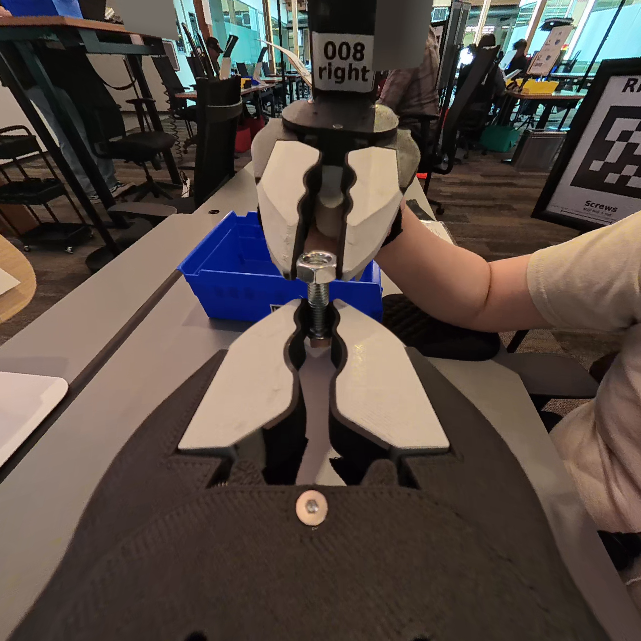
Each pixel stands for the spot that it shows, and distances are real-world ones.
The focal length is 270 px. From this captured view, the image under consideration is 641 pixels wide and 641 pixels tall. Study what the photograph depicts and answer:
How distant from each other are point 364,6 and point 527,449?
1.317ft

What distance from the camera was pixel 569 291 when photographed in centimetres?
29.4

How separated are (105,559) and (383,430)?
57mm

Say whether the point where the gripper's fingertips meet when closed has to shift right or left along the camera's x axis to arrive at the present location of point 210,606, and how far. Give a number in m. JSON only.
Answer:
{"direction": "left", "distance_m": 0.016}

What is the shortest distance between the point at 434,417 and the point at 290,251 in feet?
0.261

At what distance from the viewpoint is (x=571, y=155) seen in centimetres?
61.6

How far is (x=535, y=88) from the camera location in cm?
325.8

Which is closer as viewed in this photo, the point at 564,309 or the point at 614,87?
the point at 564,309

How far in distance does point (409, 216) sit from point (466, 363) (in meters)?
0.222

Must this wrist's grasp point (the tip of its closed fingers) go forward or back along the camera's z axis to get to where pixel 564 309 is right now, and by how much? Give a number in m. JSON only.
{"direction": "forward", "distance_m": 0.158}

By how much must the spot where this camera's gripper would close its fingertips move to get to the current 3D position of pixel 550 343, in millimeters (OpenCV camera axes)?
(1133, 123, 1183)

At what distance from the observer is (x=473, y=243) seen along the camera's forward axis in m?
2.053

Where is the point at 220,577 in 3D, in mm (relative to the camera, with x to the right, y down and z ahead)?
(-16, 40, 42)

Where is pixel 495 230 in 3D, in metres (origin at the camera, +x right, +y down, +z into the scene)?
(1.447, -0.739, 2.218)

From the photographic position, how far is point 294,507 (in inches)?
1.98

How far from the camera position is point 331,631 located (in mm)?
37

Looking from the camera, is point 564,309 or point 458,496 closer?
point 458,496

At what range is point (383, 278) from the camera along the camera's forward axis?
52.2 centimetres

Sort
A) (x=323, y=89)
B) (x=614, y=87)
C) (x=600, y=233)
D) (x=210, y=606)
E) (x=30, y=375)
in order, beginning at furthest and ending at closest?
(x=614, y=87) > (x=30, y=375) > (x=600, y=233) > (x=323, y=89) > (x=210, y=606)

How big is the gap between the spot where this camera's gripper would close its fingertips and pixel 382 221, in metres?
0.051

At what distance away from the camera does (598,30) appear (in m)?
4.135

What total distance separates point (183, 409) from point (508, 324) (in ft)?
1.269

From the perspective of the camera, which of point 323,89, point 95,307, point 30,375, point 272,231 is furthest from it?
point 95,307

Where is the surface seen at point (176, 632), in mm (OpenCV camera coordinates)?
(-20, 43, 37)

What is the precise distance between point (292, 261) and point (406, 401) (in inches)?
2.71

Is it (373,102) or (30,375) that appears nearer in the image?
(373,102)

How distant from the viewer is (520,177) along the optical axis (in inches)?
127.17
